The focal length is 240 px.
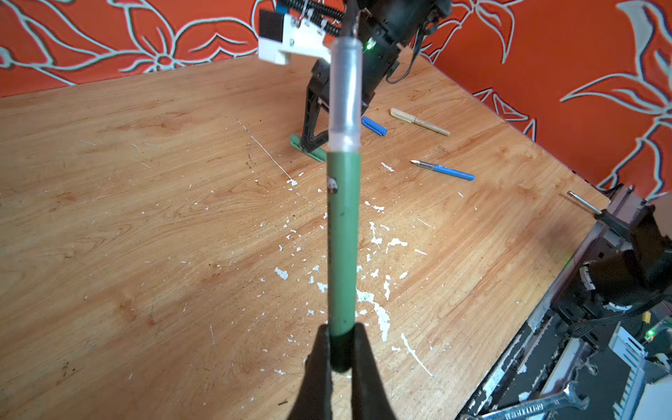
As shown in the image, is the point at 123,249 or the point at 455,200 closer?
the point at 123,249

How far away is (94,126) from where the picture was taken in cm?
38.3

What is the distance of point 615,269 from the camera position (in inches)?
12.90

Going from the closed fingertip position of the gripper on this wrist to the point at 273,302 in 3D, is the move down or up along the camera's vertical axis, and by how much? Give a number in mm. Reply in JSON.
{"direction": "down", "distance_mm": 63}

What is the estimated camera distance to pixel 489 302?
1.078 ft

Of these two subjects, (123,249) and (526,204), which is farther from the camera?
(526,204)

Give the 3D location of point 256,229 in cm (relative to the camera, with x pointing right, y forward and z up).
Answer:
(-12.1, 33.3, -3.6)

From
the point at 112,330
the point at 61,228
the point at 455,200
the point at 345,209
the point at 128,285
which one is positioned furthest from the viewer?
the point at 455,200

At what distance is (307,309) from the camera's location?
0.946ft

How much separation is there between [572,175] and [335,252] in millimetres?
662

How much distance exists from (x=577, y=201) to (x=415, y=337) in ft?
1.46

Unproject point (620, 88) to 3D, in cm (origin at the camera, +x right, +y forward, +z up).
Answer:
(56.7, 47.7, 21.5)

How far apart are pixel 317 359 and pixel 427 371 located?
0.27 m

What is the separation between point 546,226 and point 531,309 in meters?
0.17

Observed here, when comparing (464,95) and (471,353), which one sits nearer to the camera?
(471,353)

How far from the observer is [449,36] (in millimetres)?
699

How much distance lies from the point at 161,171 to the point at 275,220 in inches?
7.52

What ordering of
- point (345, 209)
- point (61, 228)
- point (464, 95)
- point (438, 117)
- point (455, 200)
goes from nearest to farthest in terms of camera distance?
point (345, 209) → point (61, 228) → point (455, 200) → point (438, 117) → point (464, 95)

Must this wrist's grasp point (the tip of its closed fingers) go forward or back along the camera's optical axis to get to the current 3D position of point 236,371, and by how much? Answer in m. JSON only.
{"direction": "forward", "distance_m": 0.152}

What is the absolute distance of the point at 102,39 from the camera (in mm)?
430

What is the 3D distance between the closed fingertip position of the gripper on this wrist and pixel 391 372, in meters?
0.22

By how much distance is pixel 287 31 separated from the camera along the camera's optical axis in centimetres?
25.6

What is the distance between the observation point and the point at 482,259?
0.36 meters

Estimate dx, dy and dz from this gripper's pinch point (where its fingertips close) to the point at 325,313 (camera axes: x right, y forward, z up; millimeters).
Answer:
(-19, 196, -77)

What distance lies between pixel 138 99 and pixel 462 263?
24.23 inches

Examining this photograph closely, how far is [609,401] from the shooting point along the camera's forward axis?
285 millimetres

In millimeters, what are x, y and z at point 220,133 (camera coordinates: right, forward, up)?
(-214, 418, 114)
